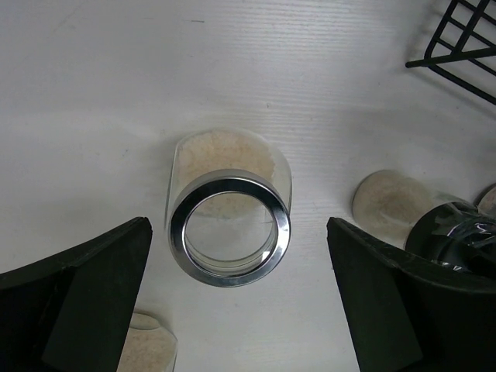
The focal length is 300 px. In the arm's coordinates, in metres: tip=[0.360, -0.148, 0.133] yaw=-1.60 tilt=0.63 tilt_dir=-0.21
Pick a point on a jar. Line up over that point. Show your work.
Jar: at (228, 225)
Going straight down, the gripper lands at: (226, 172)
Gap right in the picture ≈ 0.000 m
Gap up in the picture ≈ -0.051 m
Picture right, in the arm's axes = (cos(yaw), sin(yaw)) = (cos(-1.60), sin(-1.60)) = (-0.029, -1.000)
Picture up, in the arm's axes = (-sin(yaw), cos(yaw)) = (1.000, -0.029)
Move = gap right × picture right + gap up × picture up = 0.000 × (-0.029, -1.000) + (-0.051) × (1.000, -0.029) = (-0.051, 0.001) m
Target = tip + move = (0.360, -0.148) + (-0.051, 0.001) = (0.309, -0.147) m
Length of the move = √((-0.051)² + 0.001²) = 0.051 m
Lined up already (within 0.02 m)? 0.051 ≥ 0.02, so no
